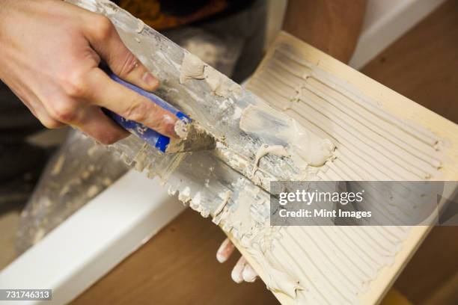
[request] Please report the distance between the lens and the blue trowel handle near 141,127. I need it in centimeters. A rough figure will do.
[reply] The blue trowel handle near 141,127 sits about 54 centimeters away.
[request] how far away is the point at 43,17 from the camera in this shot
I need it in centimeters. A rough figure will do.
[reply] That's 53 centimeters.
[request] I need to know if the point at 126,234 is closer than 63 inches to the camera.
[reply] yes
